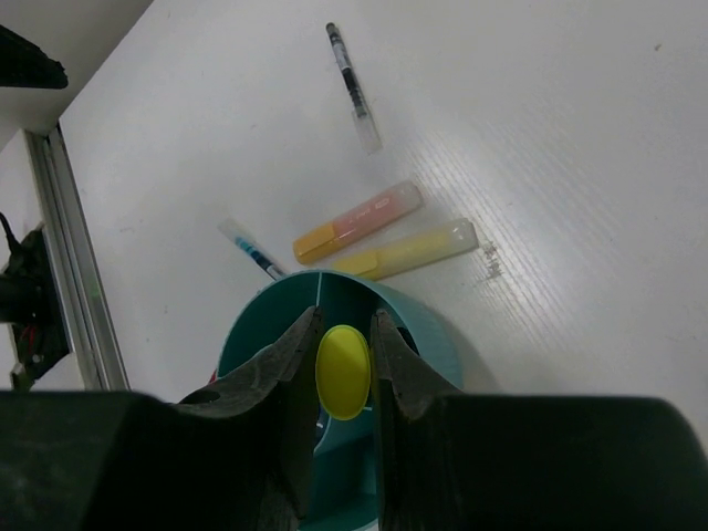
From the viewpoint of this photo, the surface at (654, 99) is 27.7 centimetres away.
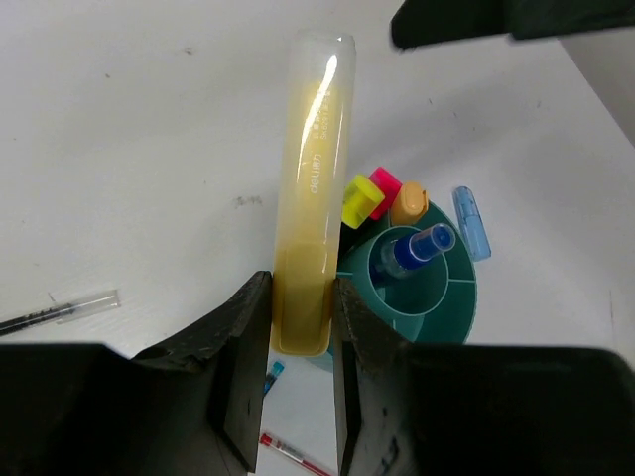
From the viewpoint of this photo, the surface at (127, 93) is 35.8 centimetres away.
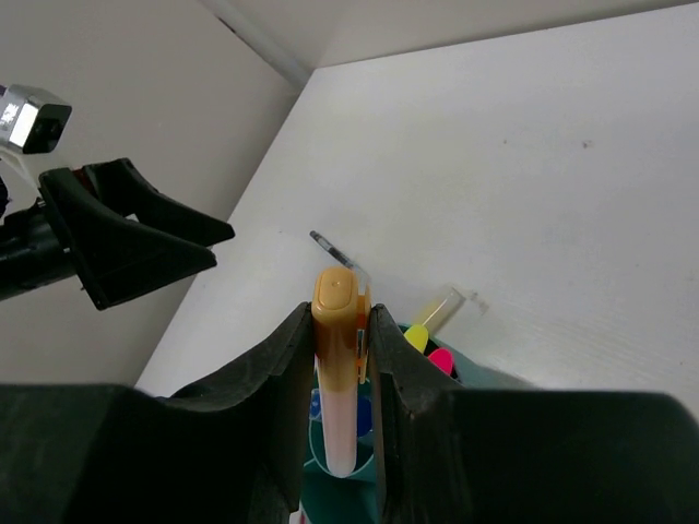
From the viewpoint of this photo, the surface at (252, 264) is 65.7 centimetres away.
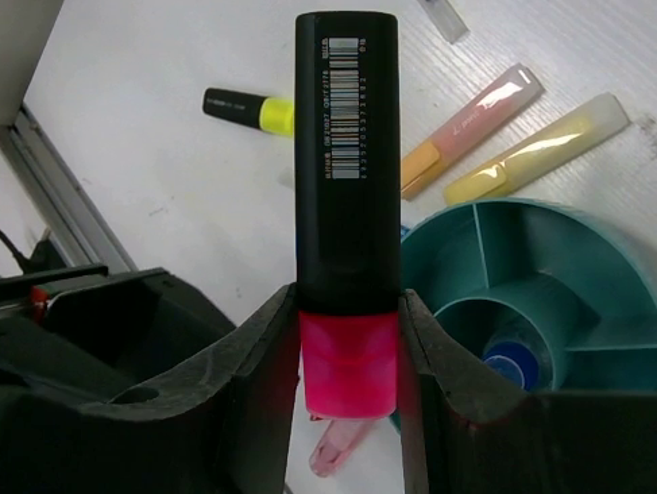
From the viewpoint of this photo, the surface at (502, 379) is 7.9 centimetres away.
